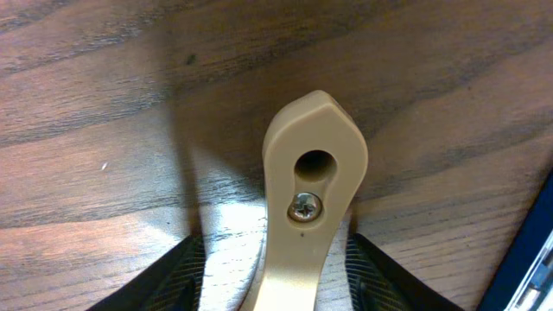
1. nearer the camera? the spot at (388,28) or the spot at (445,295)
The spot at (388,28)
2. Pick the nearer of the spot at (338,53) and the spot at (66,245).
The spot at (338,53)
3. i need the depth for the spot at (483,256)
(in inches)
Approx. 3.9 inches
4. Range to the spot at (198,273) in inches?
Approx. 3.6 inches
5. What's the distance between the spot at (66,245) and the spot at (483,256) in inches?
Approx. 5.7 inches
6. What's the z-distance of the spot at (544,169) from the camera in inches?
Approx. 3.4 inches
